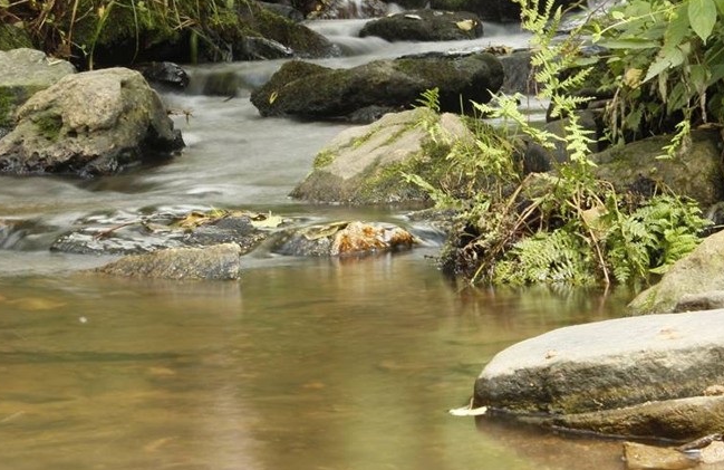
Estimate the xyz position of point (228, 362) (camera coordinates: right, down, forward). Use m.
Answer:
(-0.46, 0.43, 4.20)

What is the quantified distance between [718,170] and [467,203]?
1.34 meters

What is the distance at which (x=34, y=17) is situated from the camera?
13.9 metres

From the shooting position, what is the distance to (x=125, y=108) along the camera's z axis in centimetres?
1070

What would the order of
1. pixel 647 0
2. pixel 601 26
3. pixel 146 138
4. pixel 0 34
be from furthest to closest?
1. pixel 0 34
2. pixel 146 138
3. pixel 601 26
4. pixel 647 0

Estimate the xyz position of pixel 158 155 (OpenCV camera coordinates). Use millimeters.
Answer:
(-1822, -711, 11079)

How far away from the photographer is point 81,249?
271 inches

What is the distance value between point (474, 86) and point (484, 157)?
5.90 m

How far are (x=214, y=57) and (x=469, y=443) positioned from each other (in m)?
12.4

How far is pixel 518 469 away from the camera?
3.08m

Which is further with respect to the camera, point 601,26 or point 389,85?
point 389,85

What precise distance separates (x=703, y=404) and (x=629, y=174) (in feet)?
10.3

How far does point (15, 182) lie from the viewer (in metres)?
9.76

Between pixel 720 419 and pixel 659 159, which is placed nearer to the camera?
pixel 720 419

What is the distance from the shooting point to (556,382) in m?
3.36

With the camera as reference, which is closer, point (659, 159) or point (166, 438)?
point (166, 438)

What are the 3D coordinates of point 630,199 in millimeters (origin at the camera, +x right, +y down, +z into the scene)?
(1255, -167, 5764)

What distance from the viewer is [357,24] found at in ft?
56.0

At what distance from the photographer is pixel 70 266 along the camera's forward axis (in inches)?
252

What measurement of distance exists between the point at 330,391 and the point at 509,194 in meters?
2.48

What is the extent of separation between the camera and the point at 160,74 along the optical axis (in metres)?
14.0

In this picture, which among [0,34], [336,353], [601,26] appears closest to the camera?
[336,353]

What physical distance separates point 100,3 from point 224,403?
1095 cm
